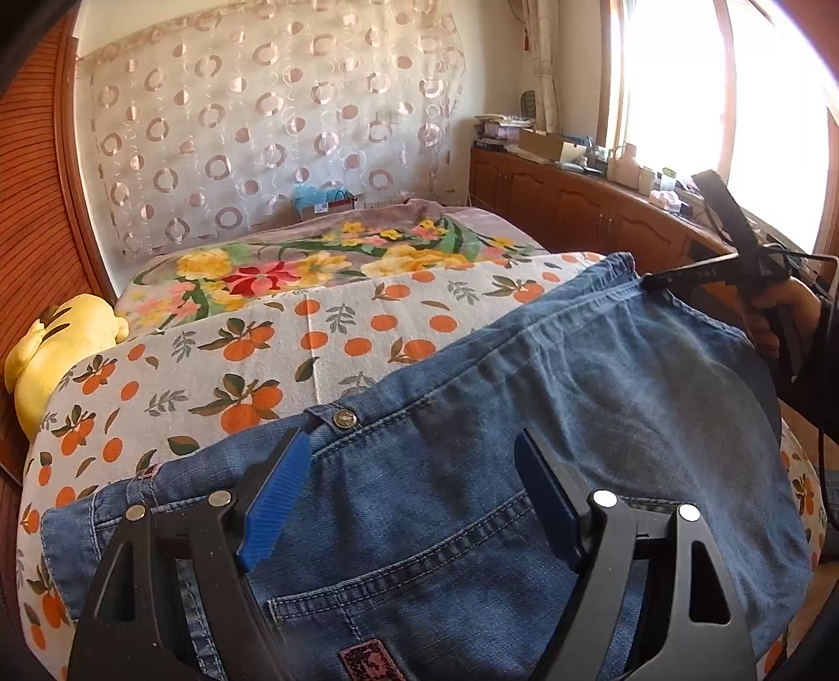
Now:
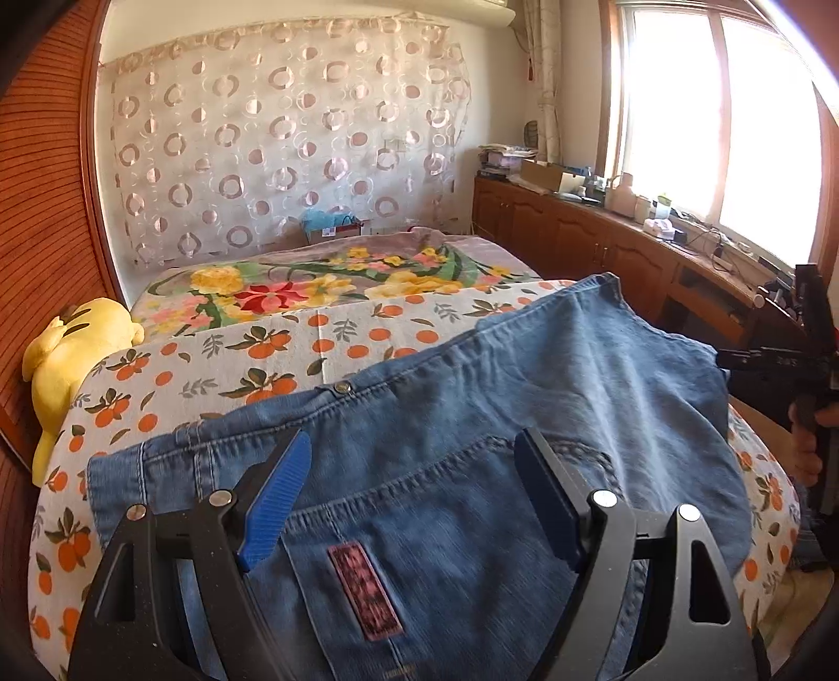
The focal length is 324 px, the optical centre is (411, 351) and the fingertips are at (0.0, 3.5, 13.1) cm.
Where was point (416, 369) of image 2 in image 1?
[444, 388]
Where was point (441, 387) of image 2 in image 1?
[480, 413]
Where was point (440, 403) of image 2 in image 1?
[481, 435]
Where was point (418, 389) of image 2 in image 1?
[448, 418]
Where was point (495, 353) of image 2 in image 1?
[547, 355]
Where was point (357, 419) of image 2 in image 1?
[368, 466]
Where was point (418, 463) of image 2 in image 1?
[458, 522]
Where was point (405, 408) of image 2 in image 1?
[432, 446]
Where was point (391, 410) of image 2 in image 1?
[414, 451]
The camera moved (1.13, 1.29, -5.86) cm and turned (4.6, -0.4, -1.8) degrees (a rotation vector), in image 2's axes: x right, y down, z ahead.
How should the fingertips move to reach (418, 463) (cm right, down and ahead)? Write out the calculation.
Match in image 1: (458, 522)
Lens distortion: too large to triangulate
Depth by eye ≈ 16.4 cm
Right of the camera ≈ 0.4 cm
Down from the camera ≈ 5.9 cm
Offset = (right, down, depth) - fingertips = (0.4, 5.9, 16.4) - (0.0, 3.5, 13.1) = (0.4, 2.4, 3.3) cm
If I closed now, would that point be between the fingertips? no
